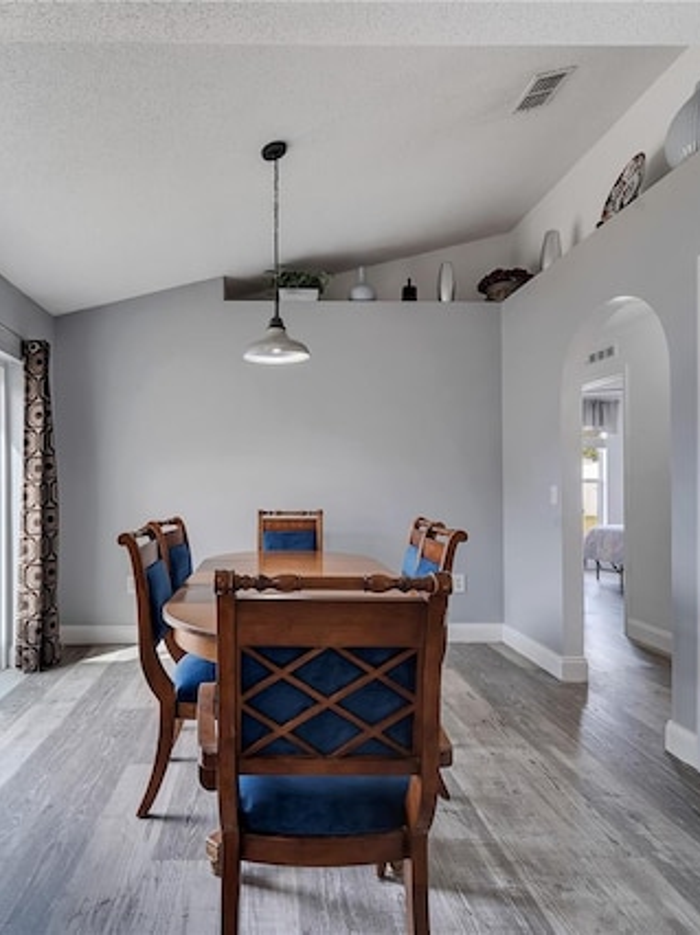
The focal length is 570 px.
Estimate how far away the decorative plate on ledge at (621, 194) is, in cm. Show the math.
Endpoints: (643, 151), (597, 228)
True span ≈ 46.9 cm
Span in the image = √((643 - 597)² + (228 - 151)²) = 90 px
Distance from the camera = focal length × true span / span in the image = 570 × 46.9 / 90 = 297.0 cm
